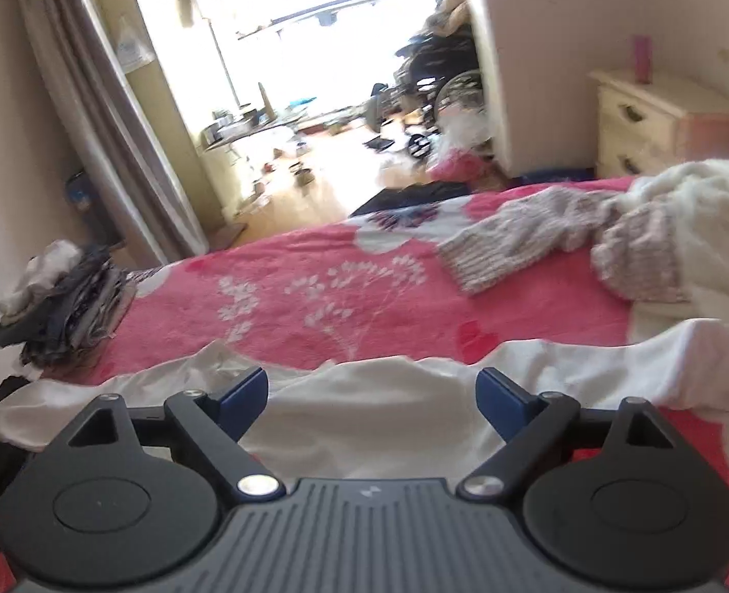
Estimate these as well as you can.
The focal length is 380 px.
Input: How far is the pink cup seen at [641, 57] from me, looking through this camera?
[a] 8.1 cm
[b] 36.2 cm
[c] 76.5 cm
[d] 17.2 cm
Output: c
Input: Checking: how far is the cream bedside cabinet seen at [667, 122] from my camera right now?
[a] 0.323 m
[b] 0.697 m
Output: b
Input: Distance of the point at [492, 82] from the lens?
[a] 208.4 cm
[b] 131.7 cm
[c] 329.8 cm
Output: b
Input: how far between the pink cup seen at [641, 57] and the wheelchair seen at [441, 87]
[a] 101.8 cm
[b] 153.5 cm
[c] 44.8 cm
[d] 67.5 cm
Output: a
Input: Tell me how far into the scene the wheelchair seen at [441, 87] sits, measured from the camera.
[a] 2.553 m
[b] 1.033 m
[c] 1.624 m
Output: c
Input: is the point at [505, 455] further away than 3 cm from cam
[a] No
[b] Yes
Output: b
